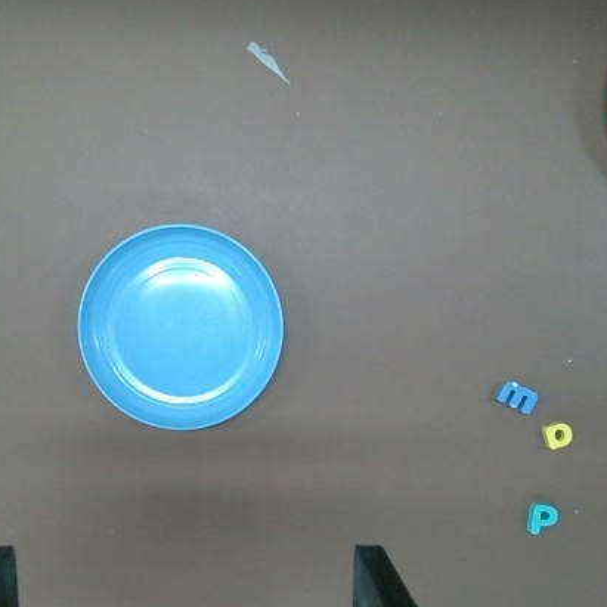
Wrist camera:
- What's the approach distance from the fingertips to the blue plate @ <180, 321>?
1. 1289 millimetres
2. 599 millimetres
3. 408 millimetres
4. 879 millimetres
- 3
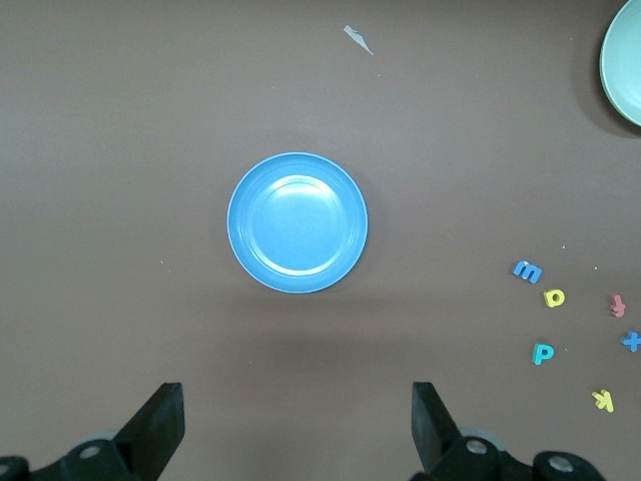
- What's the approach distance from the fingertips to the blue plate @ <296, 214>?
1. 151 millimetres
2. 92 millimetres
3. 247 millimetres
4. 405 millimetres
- 4
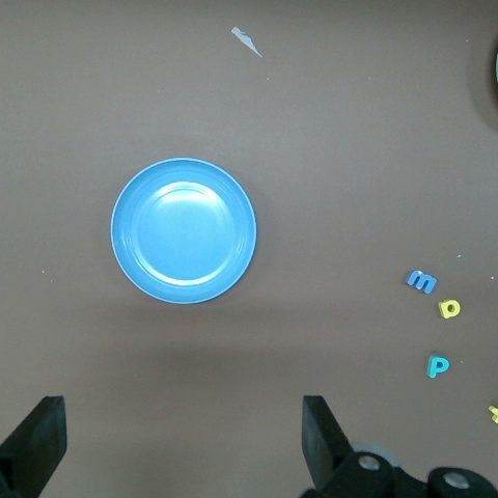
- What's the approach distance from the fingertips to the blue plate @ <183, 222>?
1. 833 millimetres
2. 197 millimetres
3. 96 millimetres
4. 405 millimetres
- 4
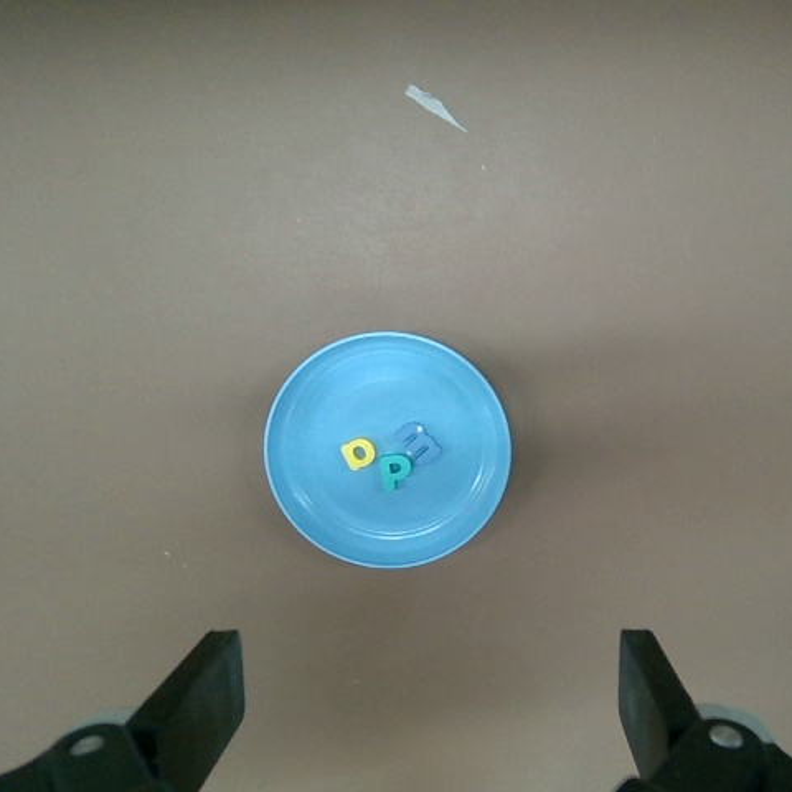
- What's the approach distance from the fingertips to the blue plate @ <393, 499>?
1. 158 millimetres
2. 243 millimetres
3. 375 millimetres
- 3
